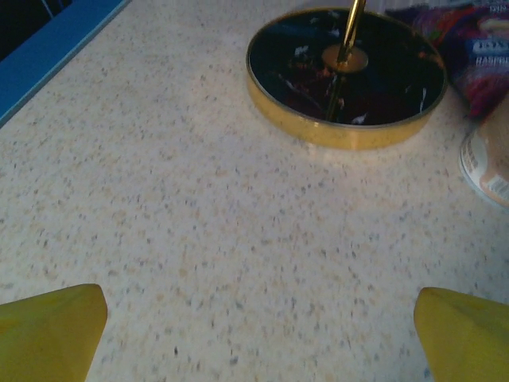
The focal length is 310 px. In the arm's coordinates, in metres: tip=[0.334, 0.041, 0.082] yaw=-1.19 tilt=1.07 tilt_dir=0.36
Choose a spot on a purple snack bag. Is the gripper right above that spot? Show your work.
Purple snack bag: pixel (469, 33)
Where the gripper would land: (254, 342)
Offset right in the image ~ 0.162 m
Offset up in the image ~ 0.209 m
Image right, in the arm's axes = (cos(yaw), sin(yaw)) = (cos(-1.19), sin(-1.19)) = (0.372, -0.928)
Image up, in the arm's axes = (-sin(yaw), cos(yaw)) = (0.928, 0.372)
Move = offset right * image right + offset up * image up = 0.162 * (0.372, -0.928) + 0.209 * (0.928, 0.372) = (0.254, -0.073) m
Goal = tip + move = (0.334, 0.041) + (0.254, -0.073) = (0.588, -0.032) m
Distance to move = sqrt(0.254**2 + (-0.073)**2) = 0.264 m
Lined up (within 0.02 m)? 0.264 >= 0.02, so no
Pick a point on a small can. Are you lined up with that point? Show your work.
Small can: pixel (485, 150)
Where the gripper would land: (254, 342)
Offset right in the image ~ 0.140 m
Offset up in the image ~ 0.102 m
Image right, in the arm's axes = (cos(yaw), sin(yaw)) = (cos(-1.19), sin(-1.19)) = (0.372, -0.928)
Image up, in the arm's axes = (-sin(yaw), cos(yaw)) = (0.928, 0.372)
Move = offset right * image right + offset up * image up = 0.140 * (0.372, -0.928) + 0.102 * (0.928, 0.372) = (0.147, -0.092) m
Goal = tip + move = (0.334, 0.041) + (0.147, -0.092) = (0.481, -0.051) m
Distance to move = sqrt(0.147**2 + (-0.092)**2) = 0.173 m
Lined up (within 0.02 m)? 0.173 >= 0.02, so no
